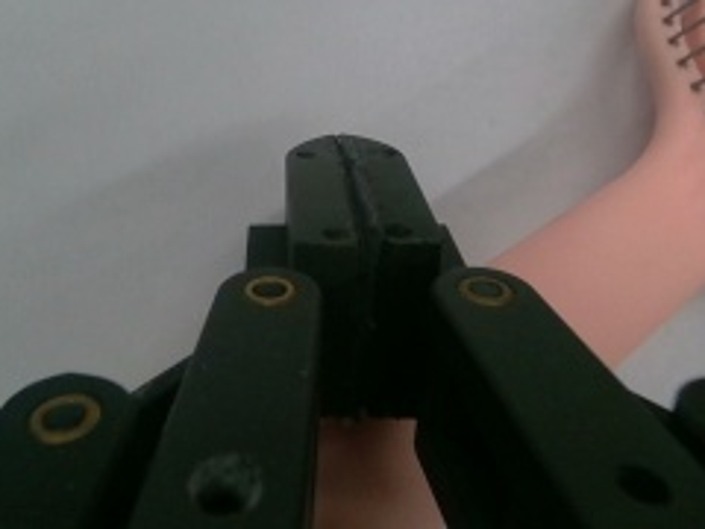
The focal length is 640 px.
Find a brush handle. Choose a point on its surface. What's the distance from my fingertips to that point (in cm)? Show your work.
Where the fingertips would meet: at (331, 219), depth ≈ 11.2 cm
Brush handle: at (624, 257), depth ≈ 12.2 cm
Ahead = object depth − fingertip depth = 12.2 − 11.2 = 1.0 cm
Right of the fingertips ≈ 5.7 cm
Down from the fingertips ≈ 0.8 cm
Straight-line distance = √(ahead² + right² + down²) = √(1.0² + 5.7² + 0.8²) = 5.8 cm
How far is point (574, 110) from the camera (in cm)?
15.8
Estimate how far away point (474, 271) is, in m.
0.078
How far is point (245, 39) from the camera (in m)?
0.159
